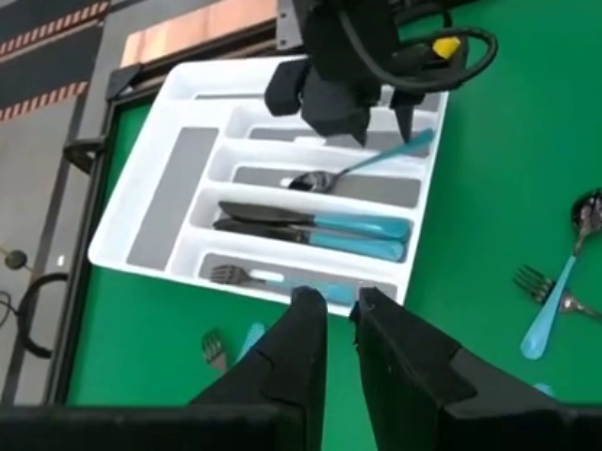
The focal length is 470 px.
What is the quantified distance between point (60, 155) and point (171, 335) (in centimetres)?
199.4

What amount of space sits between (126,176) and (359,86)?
361 millimetres

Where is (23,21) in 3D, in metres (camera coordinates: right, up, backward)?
(-1.739, 1.283, -2.926)

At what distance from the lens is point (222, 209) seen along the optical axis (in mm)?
556

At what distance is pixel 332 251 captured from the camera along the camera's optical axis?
484 millimetres

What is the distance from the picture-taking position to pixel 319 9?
282 mm

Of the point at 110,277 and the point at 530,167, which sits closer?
the point at 530,167

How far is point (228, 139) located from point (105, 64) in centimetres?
214.7

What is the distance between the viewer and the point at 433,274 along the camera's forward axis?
45.1cm

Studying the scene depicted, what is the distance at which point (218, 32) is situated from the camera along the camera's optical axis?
0.727m

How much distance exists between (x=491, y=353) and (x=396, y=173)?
20.5cm

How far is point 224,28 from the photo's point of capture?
72.8 cm

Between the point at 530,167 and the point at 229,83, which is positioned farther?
the point at 229,83

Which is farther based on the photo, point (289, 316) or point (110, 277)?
point (110, 277)

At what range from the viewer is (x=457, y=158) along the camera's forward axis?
19.43 inches

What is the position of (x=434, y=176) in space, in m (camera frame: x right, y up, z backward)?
(0.140, 0.052, -0.495)

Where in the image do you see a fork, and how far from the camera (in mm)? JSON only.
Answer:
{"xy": [244, 277], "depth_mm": 506}

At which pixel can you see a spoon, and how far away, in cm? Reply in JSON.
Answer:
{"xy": [569, 258], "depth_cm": 41.0}

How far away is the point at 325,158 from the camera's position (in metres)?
0.540
